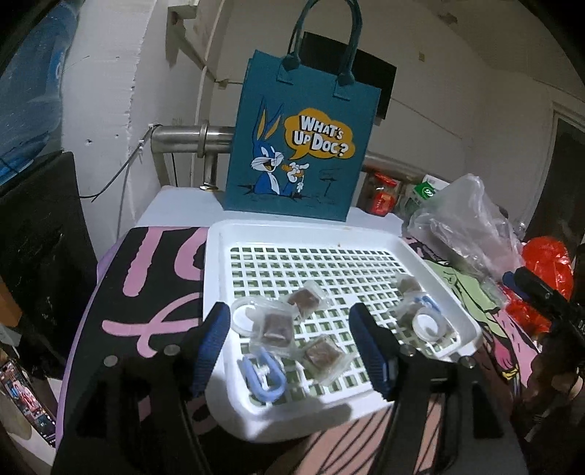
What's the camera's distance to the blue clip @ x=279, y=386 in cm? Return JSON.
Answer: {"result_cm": 13.4}
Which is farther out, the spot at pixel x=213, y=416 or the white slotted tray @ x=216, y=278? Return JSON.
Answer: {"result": "white slotted tray @ x=216, y=278"}
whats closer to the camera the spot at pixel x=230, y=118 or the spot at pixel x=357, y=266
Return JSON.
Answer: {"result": "spot at pixel x=357, y=266"}
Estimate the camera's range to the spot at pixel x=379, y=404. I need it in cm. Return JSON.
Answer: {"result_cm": 12.3}
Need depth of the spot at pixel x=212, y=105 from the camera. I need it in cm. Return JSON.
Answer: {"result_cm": 119.3}
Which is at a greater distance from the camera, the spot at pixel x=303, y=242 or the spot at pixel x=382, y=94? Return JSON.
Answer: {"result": "spot at pixel x=382, y=94"}
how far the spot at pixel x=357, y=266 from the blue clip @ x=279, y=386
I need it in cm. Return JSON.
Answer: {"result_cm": 21.7}
